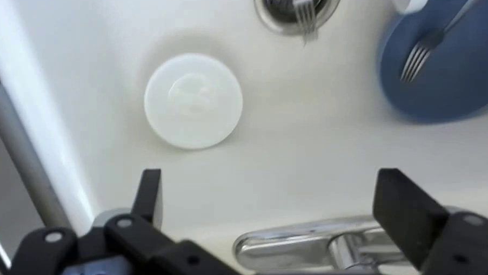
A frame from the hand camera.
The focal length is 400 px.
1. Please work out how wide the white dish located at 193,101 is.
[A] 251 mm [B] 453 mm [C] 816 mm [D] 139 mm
D
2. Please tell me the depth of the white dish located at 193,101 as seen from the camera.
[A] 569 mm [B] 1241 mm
A
